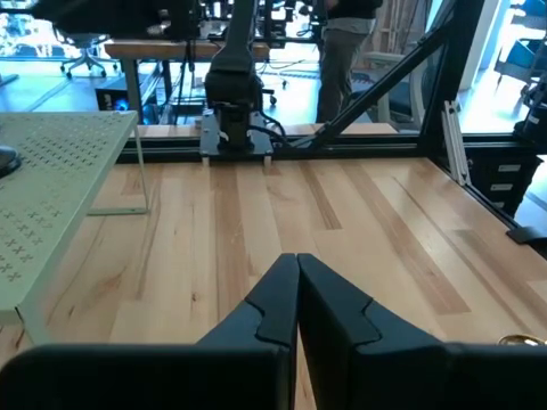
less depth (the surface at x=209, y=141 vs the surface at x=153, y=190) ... The surface at x=153, y=190
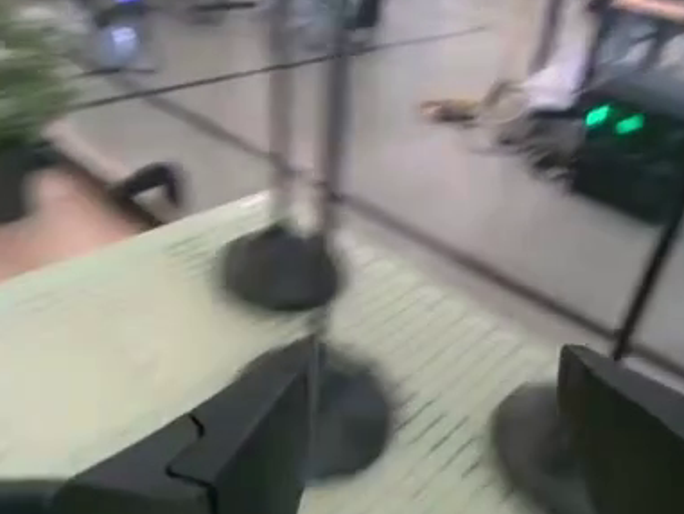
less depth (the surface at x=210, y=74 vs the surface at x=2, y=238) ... The surface at x=2, y=238
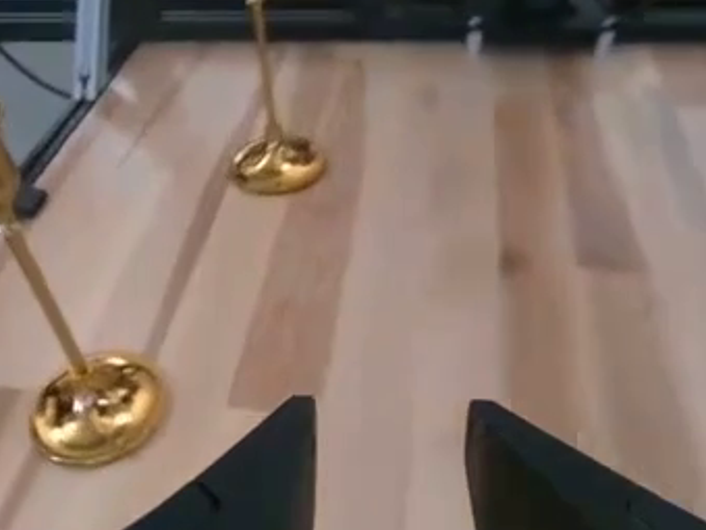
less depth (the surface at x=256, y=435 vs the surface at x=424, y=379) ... The surface at x=256, y=435
